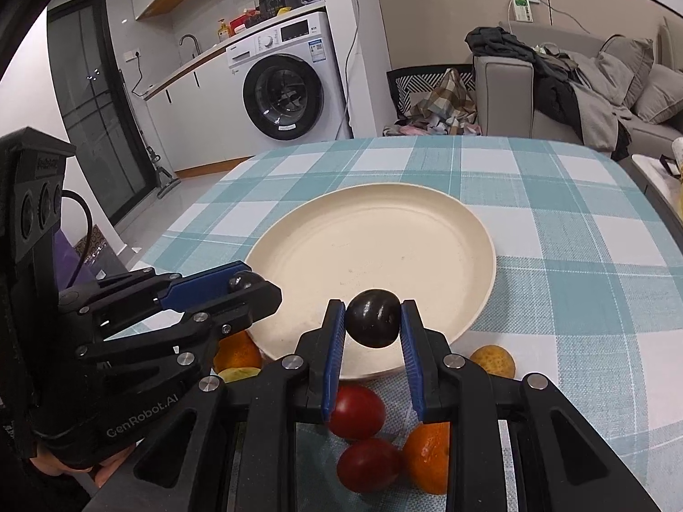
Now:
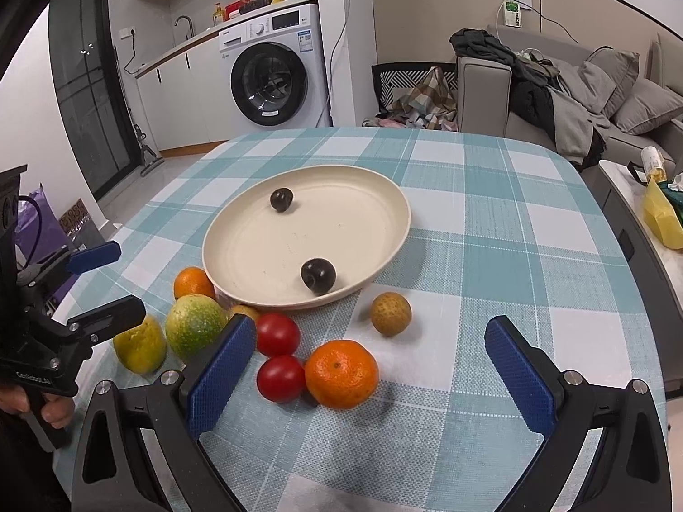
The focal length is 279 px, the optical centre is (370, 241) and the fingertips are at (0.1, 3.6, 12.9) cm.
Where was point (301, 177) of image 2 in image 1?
[345, 199]
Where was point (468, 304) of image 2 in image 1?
[563, 343]
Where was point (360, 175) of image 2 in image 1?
[415, 193]
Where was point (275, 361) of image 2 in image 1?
[358, 447]
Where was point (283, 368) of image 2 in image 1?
[370, 455]
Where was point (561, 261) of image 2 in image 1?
[638, 279]
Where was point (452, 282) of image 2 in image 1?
[543, 319]
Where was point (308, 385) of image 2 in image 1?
[418, 477]
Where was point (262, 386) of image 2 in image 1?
[346, 479]
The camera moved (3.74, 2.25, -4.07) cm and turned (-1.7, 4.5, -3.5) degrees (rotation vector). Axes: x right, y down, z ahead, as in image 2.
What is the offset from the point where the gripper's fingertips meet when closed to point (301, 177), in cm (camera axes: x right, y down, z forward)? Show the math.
Match in image 1: (345, 199)
Lens distortion: too large to triangulate
Depth by eye ≈ 31.7 cm
Right of the camera ≈ -8.2 cm
Down from the camera ≈ -7.6 cm
From the fingertips = (right, down, depth) − fingertips = (-8.2, -7.6, 31.7) − (0.1, 3.6, 12.9) = (-8.3, -11.2, 18.8) cm
Between the fingers? no
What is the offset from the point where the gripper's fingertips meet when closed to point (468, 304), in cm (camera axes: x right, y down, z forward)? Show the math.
Match in image 1: (563, 343)
Lens distortion: too large to triangulate
Depth by eye ≈ 19.0 cm
Right of the camera ≈ 7.1 cm
Down from the camera ≈ 4.6 cm
From the fingertips = (right, down, depth) − fingertips = (7.1, 4.6, 19.0) − (0.1, 3.6, 12.9) = (7.0, 1.0, 6.1) cm
Between the fingers? no
